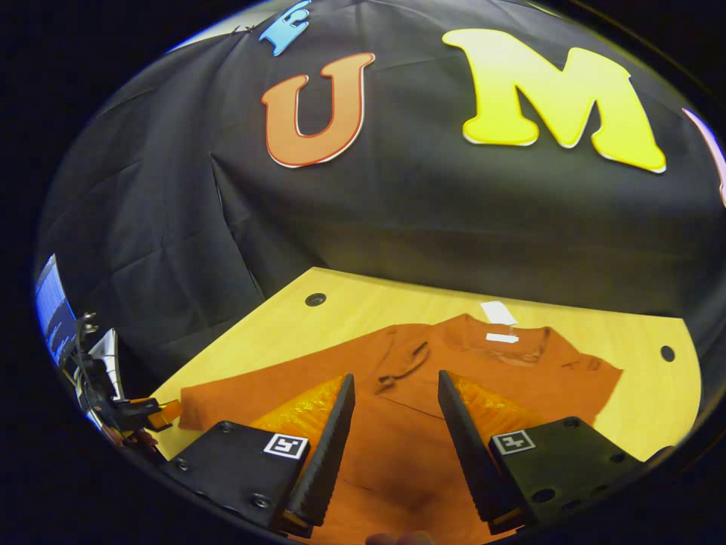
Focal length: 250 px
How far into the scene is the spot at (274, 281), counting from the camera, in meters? 0.760
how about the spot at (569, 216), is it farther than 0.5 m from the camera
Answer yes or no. no
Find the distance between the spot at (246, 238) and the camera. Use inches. 26.6
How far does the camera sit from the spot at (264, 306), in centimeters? 61.2
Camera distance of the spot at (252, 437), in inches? 2.6
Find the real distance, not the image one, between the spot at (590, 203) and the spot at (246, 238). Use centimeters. 82.7
